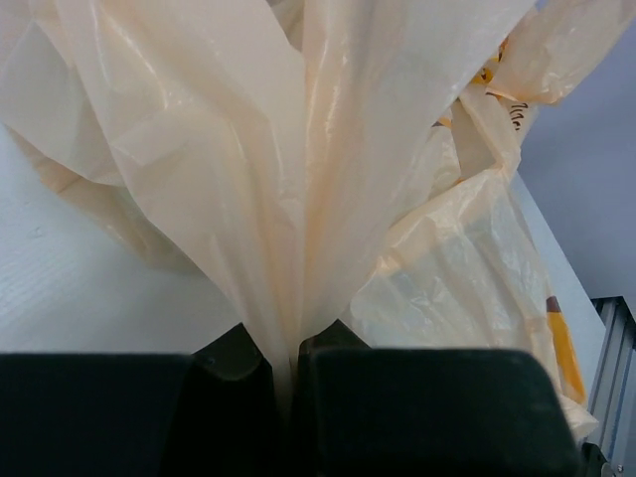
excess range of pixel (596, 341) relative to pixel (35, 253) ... 29 cm.
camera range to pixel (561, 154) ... 46 cm.
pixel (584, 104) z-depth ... 41 cm.
